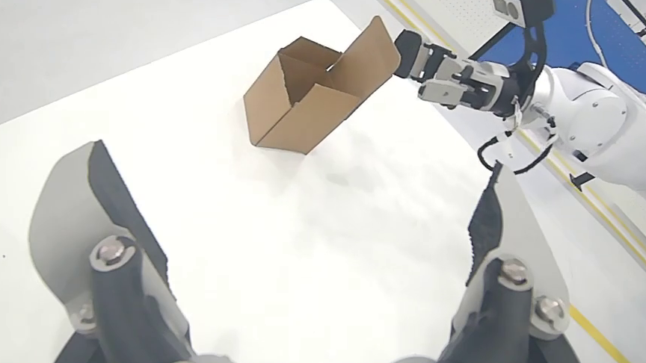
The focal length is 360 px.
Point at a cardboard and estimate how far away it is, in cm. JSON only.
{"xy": [321, 92], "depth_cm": 38.5}
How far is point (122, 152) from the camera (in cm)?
32.5
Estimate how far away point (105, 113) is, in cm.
33.5
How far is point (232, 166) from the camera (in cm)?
39.4
